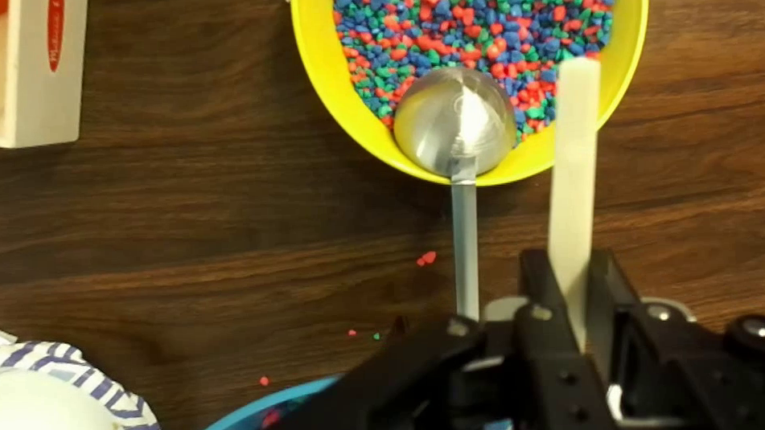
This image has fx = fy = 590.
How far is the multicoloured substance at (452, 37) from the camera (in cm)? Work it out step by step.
Physical span ≈ 14.4 cm
Edge pixels: (339, 37), (609, 37)
Apparent span = 609 − 339 = 270 px
Distance from the camera = focal length × physical span ÷ apparent span = 590 × 14.4 ÷ 270 = 31.5 cm
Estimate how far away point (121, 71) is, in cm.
33.0
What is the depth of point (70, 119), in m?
0.321
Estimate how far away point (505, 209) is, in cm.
37.8
